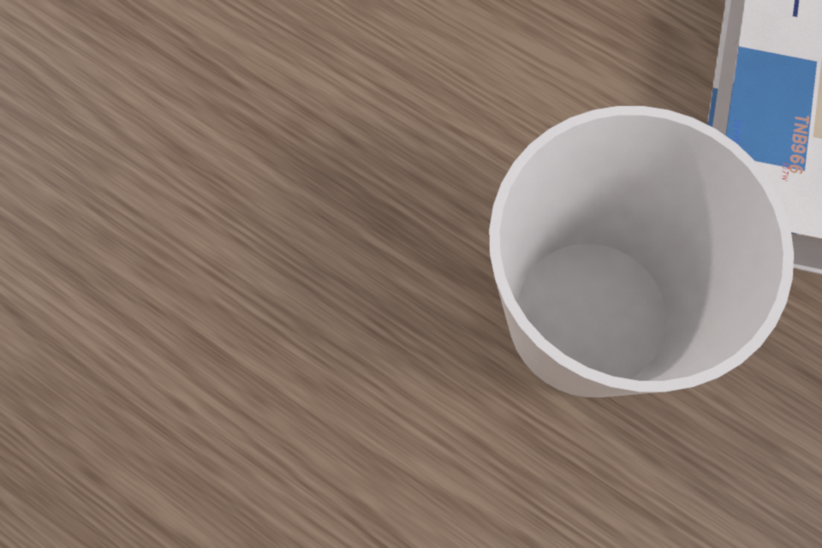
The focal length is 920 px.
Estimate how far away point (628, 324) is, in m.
0.342
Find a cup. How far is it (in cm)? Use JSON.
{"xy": [638, 253], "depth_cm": 34.5}
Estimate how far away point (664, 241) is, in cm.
32.9
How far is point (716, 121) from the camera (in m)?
0.365
